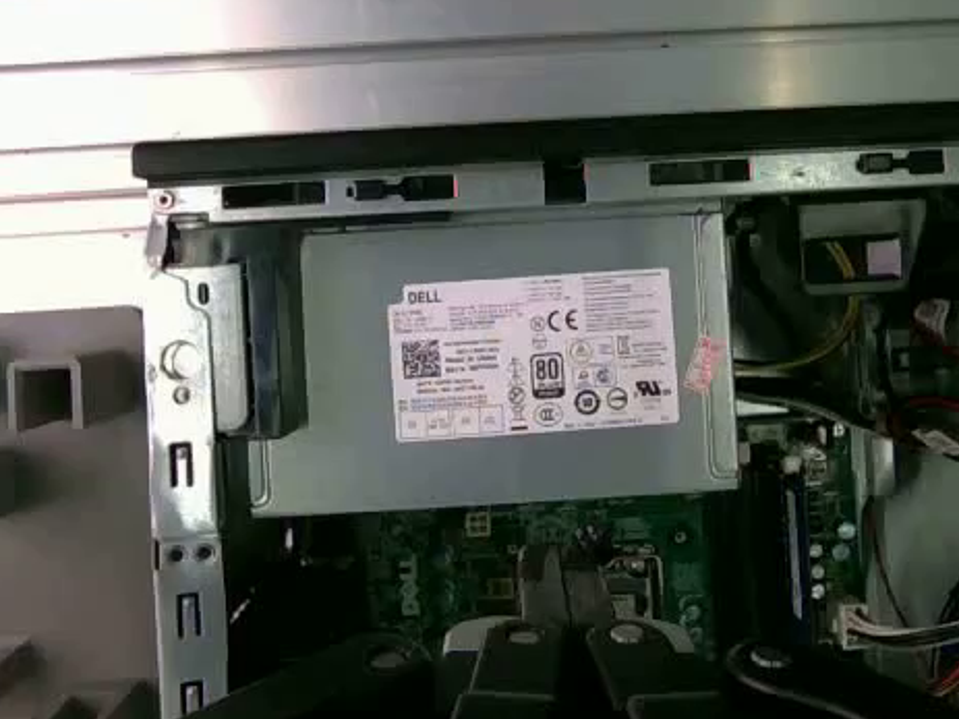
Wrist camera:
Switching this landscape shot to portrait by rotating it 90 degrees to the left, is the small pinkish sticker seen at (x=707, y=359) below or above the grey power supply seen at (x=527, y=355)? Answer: above
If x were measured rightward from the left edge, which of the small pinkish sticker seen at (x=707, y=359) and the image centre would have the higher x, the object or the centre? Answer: the object
